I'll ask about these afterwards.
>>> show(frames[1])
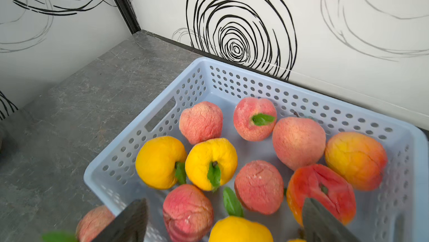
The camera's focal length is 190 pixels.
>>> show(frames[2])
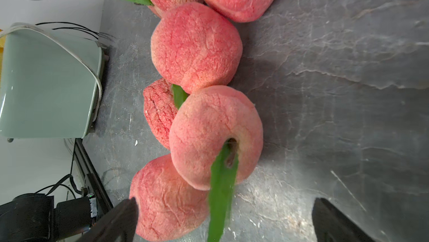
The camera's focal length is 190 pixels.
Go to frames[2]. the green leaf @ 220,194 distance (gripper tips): 0.01 meters
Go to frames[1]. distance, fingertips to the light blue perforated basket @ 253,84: 0.25 meters
